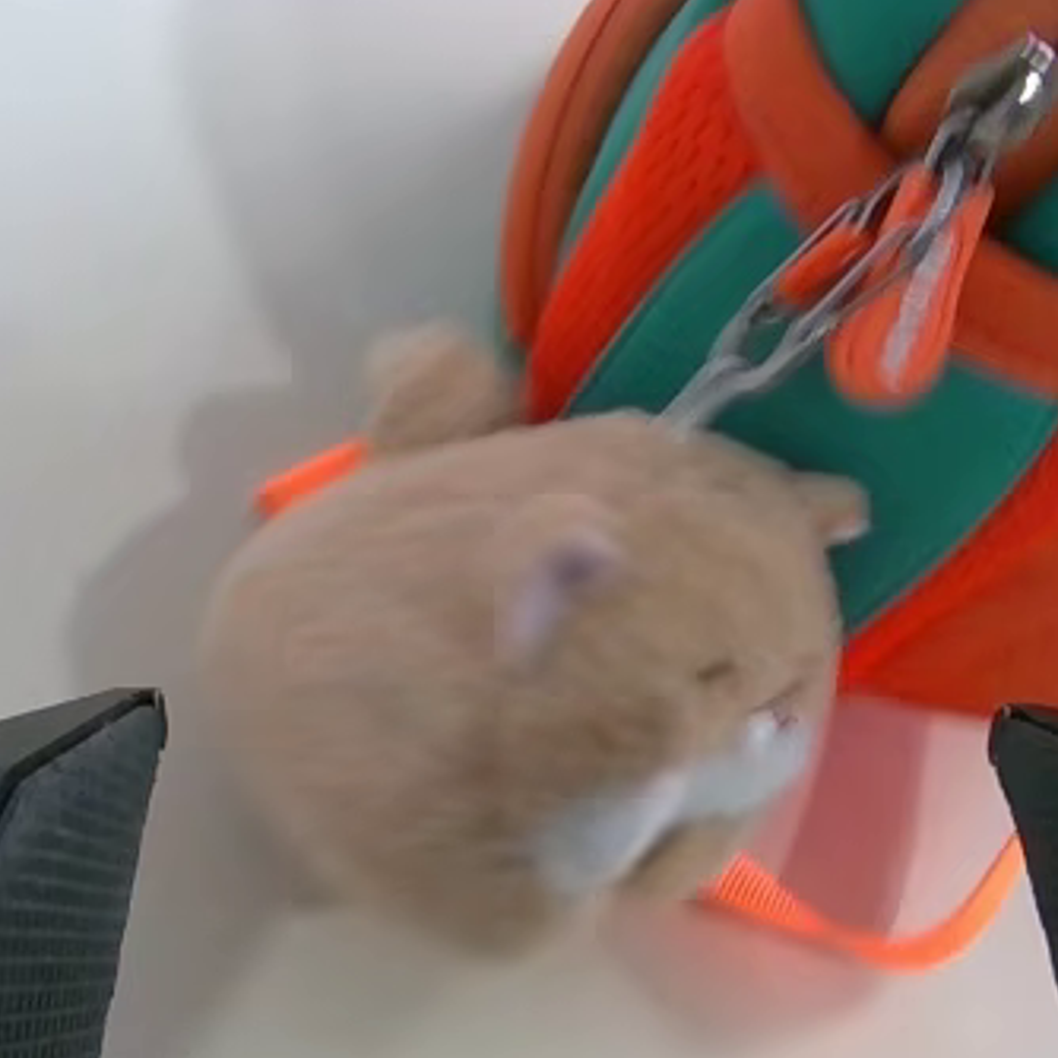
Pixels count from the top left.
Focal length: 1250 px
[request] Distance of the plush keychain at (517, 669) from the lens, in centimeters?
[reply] The camera sees the plush keychain at (517, 669) at a depth of 12.5 cm.
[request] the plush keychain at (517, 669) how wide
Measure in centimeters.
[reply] The real-world width of the plush keychain at (517, 669) is close to 6.6 cm.
